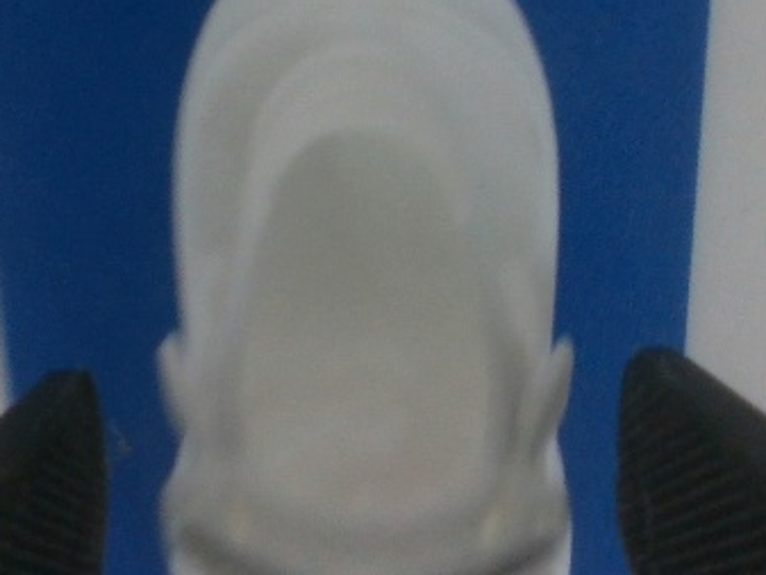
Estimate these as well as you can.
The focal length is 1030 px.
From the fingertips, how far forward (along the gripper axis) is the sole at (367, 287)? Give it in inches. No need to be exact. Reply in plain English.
In the gripper's forward direction, the gap from the tips to the sole at (367, 287) measures 2in.
